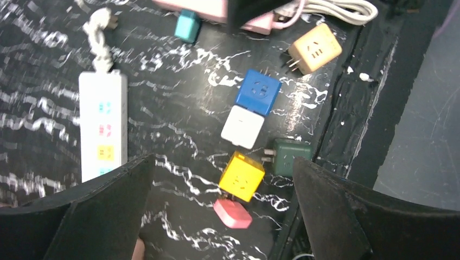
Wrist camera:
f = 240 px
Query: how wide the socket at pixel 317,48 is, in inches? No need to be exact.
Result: About 2 in.
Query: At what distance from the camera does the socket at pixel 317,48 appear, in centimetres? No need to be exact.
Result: Approximately 36 cm.
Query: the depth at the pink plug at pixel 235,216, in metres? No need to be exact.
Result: 0.40 m or so.
